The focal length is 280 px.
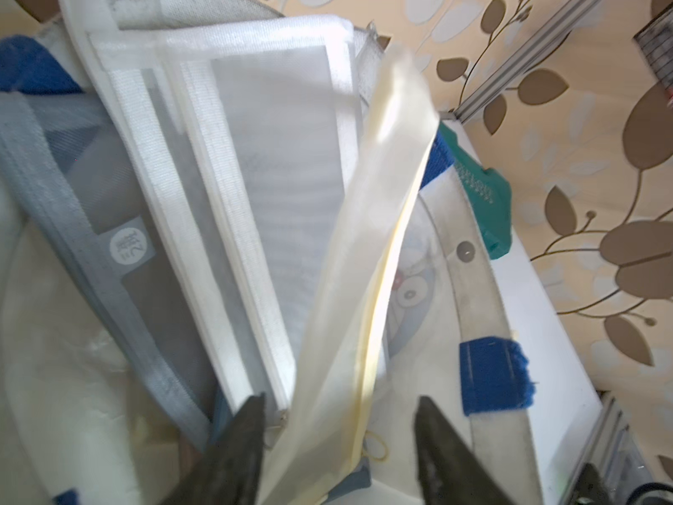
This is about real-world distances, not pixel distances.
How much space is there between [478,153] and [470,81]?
0.182 metres

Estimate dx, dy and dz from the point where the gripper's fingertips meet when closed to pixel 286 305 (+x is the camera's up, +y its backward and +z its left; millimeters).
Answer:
(22, -63, 29)

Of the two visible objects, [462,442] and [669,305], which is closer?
[462,442]

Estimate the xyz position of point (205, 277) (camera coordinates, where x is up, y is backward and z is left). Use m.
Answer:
(-0.011, -0.137, 0.063)

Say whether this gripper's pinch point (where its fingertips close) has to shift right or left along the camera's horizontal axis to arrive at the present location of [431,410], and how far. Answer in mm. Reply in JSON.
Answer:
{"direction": "right", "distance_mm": 27}

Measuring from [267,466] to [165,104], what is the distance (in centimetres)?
14.4

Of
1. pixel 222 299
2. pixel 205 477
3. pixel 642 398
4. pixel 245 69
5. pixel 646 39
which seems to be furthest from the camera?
pixel 642 398

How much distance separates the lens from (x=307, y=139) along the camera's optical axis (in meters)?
0.137

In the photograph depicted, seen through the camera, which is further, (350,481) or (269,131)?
(350,481)

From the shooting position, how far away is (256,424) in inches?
3.36

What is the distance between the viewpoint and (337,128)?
0.139m

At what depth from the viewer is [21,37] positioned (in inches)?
3.65

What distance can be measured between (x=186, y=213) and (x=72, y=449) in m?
0.089

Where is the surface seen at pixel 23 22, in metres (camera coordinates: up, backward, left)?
(0.189, -0.250, 0.274)

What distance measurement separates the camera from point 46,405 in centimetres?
10.1

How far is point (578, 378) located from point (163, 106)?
31.92 inches

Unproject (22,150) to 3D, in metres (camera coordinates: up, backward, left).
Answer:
(0.029, -0.087, 0.096)

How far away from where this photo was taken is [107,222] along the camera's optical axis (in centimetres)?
11.1

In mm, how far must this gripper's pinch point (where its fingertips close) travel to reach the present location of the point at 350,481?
143

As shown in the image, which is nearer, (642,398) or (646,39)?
(646,39)

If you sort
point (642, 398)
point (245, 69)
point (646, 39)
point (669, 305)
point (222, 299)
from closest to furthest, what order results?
point (245, 69), point (222, 299), point (646, 39), point (669, 305), point (642, 398)

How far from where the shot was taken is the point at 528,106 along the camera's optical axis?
64.2 cm

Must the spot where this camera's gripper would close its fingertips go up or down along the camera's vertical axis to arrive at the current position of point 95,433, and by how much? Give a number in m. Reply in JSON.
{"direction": "down", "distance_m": 0.020}

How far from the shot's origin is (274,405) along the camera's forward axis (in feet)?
0.551

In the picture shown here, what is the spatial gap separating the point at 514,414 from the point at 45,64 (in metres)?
0.243

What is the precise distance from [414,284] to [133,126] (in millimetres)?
192

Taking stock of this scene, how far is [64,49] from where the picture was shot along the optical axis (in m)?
0.100
